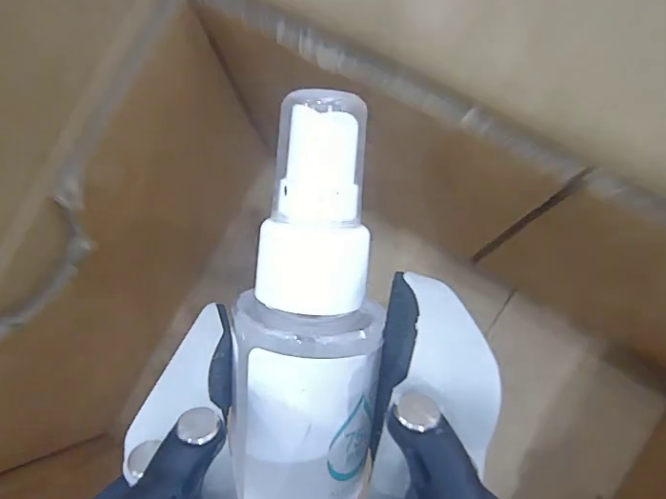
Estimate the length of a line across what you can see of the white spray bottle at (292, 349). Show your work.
Physical span ≈ 3.4 cm
Edge pixels: (235, 344), (377, 358)
Span in the image = √((377 − 235)² + (358 − 344)²) = 143 px
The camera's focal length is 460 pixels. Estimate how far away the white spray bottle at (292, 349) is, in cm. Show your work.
Distance = focal length × physical span / span in the image = 460 × 3.4 / 143 = 10.9 cm
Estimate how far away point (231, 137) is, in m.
0.234
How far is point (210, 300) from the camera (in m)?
0.299
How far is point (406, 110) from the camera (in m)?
0.151
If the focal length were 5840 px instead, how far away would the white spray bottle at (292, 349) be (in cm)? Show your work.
Distance = focal length × physical span / span in the image = 5840 × 3.4 / 143 = 138.9 cm
